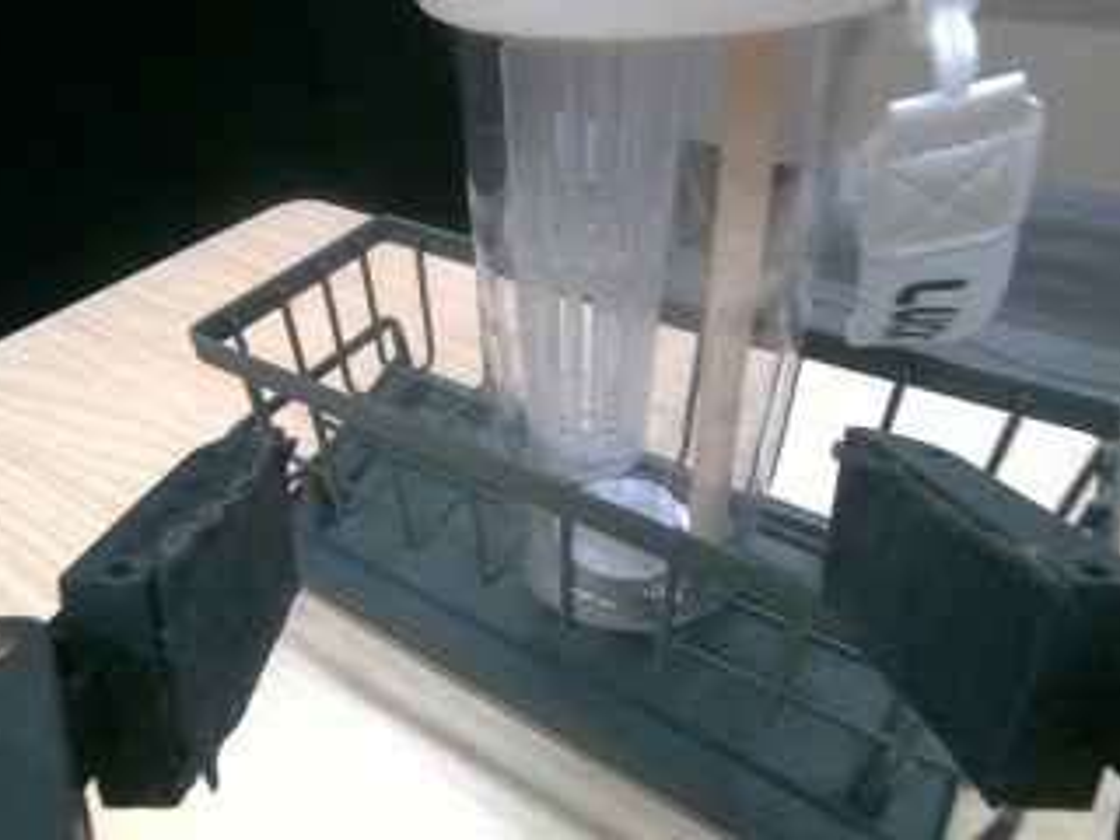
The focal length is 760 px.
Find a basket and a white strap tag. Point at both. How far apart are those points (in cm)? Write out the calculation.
Basket: at (449, 526), depth ~ 26.3 cm
White strap tag: at (936, 211), depth ~ 13.3 cm
Offset in the image plane ~ 11.8 cm
Depth offset = 26.3 - 13.3 = 13.0 cm
Total distance = sqrt(offset in the image plane**2 + depth offset**2) = sqrt(11.8**2 + 13.0**2) = 17.6 cm
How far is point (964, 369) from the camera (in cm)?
19.1
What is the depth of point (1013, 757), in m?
0.07
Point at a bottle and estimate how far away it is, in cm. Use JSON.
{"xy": [642, 330], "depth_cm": 14.4}
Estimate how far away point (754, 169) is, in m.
0.12
